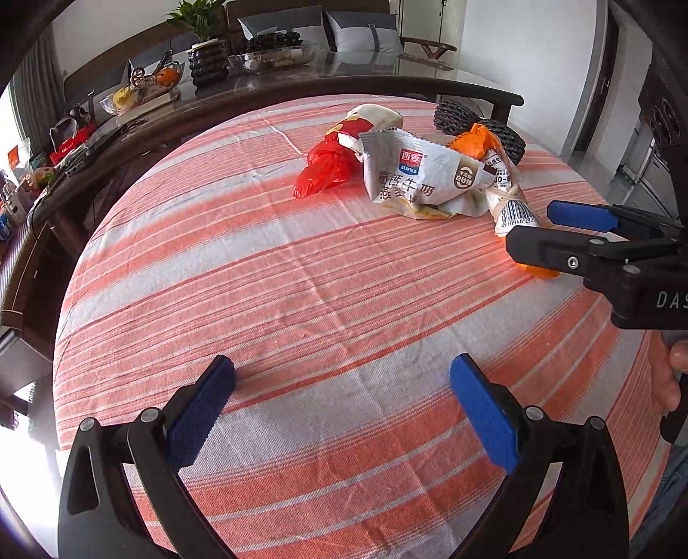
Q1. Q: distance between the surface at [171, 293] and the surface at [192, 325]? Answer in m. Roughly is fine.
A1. approx. 0.03 m

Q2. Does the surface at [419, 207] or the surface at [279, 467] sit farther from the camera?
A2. the surface at [419, 207]

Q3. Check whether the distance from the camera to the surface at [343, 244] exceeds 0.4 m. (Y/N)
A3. N

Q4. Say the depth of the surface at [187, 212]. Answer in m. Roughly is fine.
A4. approx. 0.18 m

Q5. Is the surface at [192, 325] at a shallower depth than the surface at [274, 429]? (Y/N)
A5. N

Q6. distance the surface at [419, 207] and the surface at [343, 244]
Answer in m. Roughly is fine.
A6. approx. 0.05 m

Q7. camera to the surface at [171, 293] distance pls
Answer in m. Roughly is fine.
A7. approx. 0.13 m

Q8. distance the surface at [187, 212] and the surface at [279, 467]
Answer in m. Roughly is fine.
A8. approx. 0.19 m

